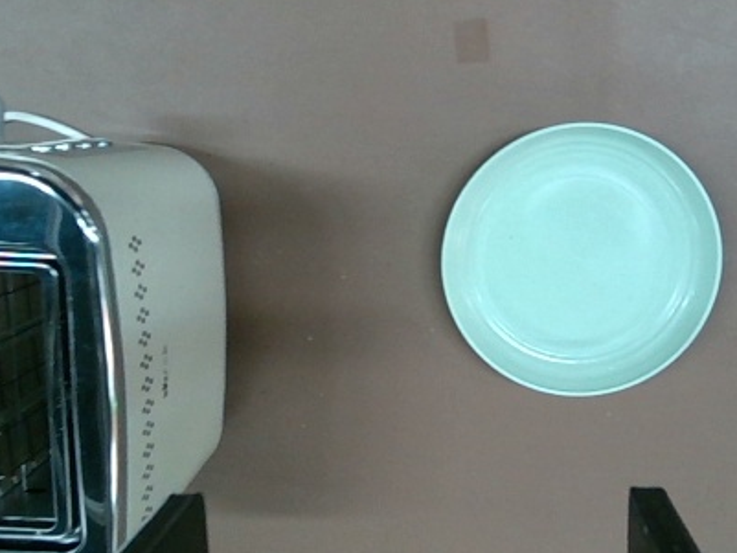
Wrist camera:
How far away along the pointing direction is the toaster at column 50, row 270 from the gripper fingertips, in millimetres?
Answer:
About 182 millimetres
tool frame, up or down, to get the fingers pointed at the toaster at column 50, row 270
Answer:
Up
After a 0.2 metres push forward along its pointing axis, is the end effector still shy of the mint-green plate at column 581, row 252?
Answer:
Yes
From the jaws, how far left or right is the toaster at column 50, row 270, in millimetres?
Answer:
Left: 192 millimetres
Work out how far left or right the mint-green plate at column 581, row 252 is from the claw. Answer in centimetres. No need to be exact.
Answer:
Right: 9 centimetres
